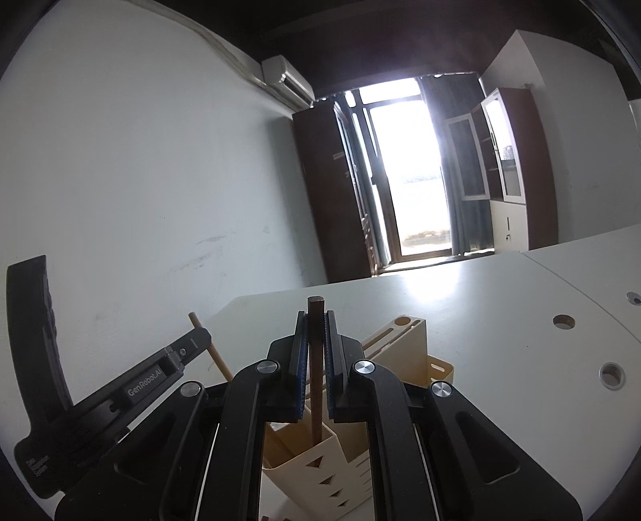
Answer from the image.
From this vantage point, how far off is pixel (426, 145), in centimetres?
271.6 centimetres
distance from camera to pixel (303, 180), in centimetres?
221.8 centimetres
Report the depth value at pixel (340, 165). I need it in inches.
82.3 inches
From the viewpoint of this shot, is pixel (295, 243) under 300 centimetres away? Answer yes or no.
Yes
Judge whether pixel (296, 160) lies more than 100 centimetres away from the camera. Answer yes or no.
Yes
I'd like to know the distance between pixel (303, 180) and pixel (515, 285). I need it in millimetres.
2015 millimetres
